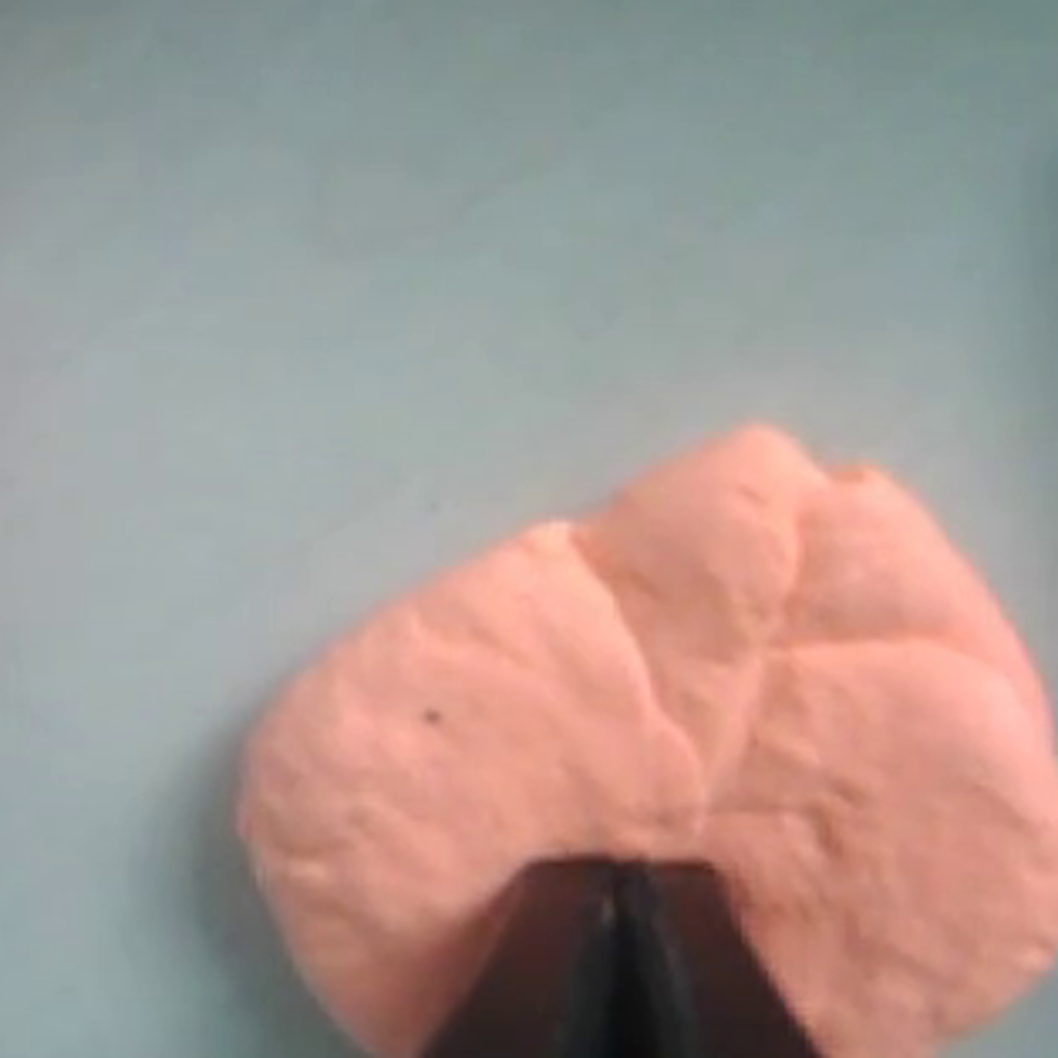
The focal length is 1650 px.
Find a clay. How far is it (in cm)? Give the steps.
Position in the image: (753, 672)
Edges: (320, 996), (1026, 653)
Span in the image = √((1026 − 320)² + (996 − 653)²) = 785 px
Actual span ≈ 6.1 cm
Depth = focal length × actual span / span in the image = 1650 × 6.1 / 785 = 12.8 cm
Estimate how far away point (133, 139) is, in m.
0.125
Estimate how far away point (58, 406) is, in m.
0.130
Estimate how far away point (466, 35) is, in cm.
12.2
